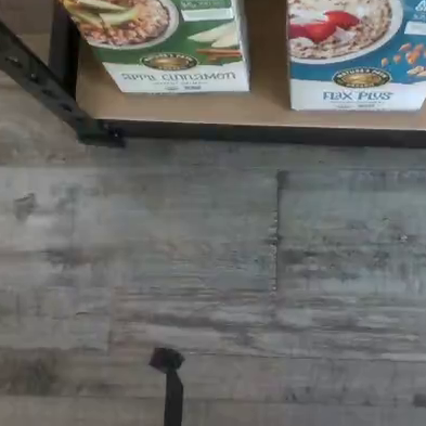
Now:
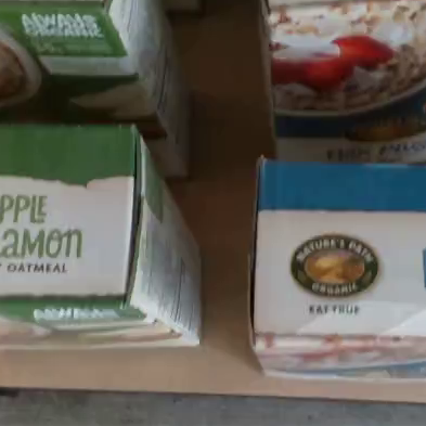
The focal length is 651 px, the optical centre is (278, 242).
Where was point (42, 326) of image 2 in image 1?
[177, 14]
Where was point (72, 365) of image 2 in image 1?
[168, 106]
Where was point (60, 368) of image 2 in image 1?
[161, 107]
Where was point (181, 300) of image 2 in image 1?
[243, 34]
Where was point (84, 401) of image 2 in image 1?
[169, 152]
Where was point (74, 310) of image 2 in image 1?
out of view
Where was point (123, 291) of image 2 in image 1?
out of view
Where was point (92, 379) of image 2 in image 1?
[182, 115]
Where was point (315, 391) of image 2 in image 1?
[324, 121]
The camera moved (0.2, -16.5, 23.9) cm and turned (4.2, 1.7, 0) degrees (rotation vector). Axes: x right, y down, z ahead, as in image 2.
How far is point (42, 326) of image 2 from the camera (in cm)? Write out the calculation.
In image 1: (177, 14)
Lens distortion: small
Without the rotation = (177, 14) rotated by (-4.2, -1.7, 0) degrees = (160, 65)
Parallax in y = 65 - 326 = -261 px
Pixels from centre = 65 - 242 = -177 px
Depth = (focal length * move down - pixels from centre * move ahead) / parallax = (651 * (-16.5) - (-177) * 23.9) / (-261) = (-10741.5 - (-4230.3)) / (-261) = -6511.2 / (-261) = 24.9 cm
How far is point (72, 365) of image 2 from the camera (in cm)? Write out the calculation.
In image 1: (168, 106)
Lens distortion: small
Without the rotation = (168, 106) rotated by (-4.2, -1.7, 0) degrees = (150, 155)
Parallax in y = 155 - 365 = -210 px
Pixels from centre = 155 - 242 = -87 px
Depth = (focal length * move down - pixels from centre * move ahead) / parallax = (651 * (-16.5) - (-87) * 23.9) / (-210) = (-10741.5 - (-2079.3)) / (-210) = -8662.2 / (-210) = 41.2 cm
